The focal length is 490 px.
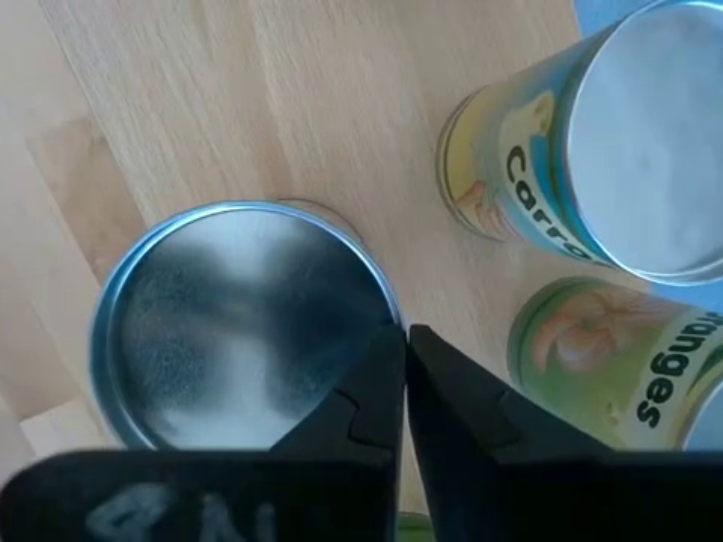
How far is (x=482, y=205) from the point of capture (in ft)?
0.56

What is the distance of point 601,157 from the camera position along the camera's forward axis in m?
0.12

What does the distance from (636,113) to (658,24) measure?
0.02 meters

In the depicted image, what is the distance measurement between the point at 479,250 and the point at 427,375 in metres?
0.14

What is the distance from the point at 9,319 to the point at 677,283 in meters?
0.38

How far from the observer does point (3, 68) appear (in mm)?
299

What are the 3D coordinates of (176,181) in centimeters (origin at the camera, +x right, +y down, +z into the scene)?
(-7.2, -3.5, 19.0)

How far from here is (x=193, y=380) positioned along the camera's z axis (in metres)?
0.12

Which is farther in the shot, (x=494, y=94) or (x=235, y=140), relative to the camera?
(x=235, y=140)

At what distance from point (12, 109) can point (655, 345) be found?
0.37 m

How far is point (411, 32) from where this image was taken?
19.5 centimetres

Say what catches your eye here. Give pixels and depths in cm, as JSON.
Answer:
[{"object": "cans", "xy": [244, 325], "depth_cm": 12.4}]

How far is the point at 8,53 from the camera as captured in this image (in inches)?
11.73

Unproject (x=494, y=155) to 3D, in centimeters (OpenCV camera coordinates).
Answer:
(4.1, -3.5, 15.1)

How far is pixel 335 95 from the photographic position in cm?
19.4

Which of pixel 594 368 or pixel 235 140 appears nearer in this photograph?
pixel 594 368

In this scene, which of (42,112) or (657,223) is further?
(42,112)

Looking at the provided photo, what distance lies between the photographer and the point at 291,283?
0.12 metres
